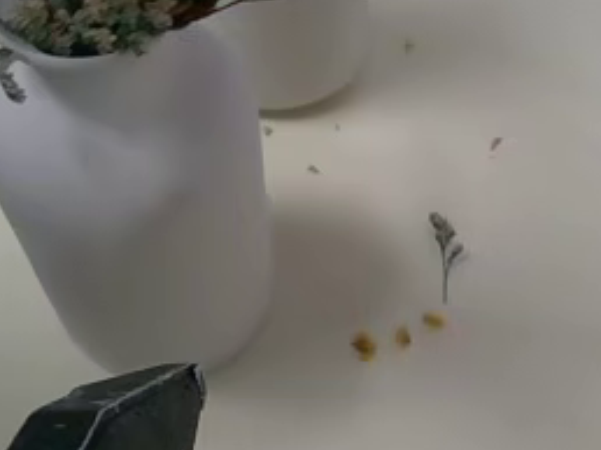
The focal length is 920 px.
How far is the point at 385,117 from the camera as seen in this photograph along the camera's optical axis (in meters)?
0.40

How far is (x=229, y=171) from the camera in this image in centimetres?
25.9

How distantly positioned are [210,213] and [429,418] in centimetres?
11.5

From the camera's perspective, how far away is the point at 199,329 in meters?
0.30

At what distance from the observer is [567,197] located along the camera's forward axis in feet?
1.24

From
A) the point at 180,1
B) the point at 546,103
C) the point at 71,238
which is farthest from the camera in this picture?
the point at 546,103

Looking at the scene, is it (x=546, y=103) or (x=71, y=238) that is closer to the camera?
(x=71, y=238)

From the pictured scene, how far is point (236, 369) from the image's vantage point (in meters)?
0.33

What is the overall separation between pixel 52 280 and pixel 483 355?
15.2 cm

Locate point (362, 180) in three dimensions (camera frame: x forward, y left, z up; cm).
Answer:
(37.9, -2.6, 1.8)

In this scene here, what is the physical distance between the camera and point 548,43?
0.43m

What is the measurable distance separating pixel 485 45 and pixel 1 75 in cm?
25.8

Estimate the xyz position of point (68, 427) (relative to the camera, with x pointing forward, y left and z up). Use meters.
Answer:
(0.078, 0.019, -0.017)

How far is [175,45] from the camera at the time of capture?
23.5 cm

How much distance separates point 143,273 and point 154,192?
0.03 m

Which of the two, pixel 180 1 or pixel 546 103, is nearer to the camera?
pixel 180 1

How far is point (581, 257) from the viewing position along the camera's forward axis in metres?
0.36

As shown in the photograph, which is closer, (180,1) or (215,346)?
(180,1)

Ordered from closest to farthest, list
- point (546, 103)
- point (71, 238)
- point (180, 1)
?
point (180, 1) < point (71, 238) < point (546, 103)

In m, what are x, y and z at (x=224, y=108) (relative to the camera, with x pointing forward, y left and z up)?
(0.253, 0.019, 0.031)

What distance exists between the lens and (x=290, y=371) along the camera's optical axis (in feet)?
1.08

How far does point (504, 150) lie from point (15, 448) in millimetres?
337
